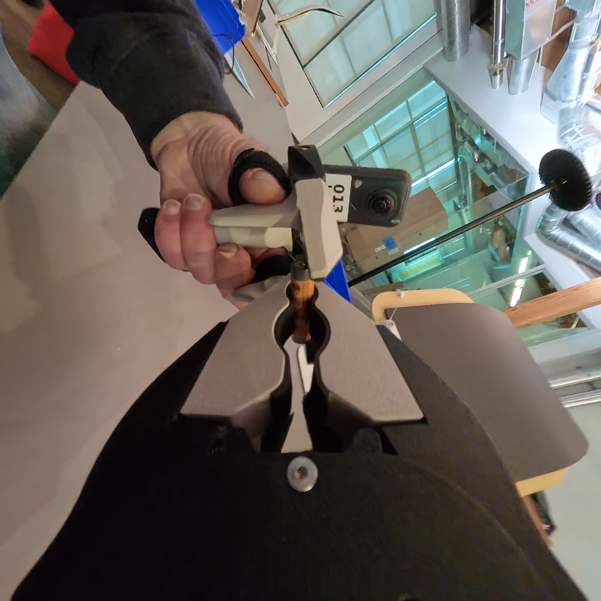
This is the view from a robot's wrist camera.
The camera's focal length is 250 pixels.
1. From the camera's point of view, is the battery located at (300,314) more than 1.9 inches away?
yes
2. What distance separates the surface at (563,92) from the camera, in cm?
Estimated at 245.6 centimetres.
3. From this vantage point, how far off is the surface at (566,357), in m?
Its depth is about 3.010 metres.
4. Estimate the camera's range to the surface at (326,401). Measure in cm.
7.0 centimetres or so.
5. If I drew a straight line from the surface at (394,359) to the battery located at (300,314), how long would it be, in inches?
2.0 inches
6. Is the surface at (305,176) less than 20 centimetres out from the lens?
yes
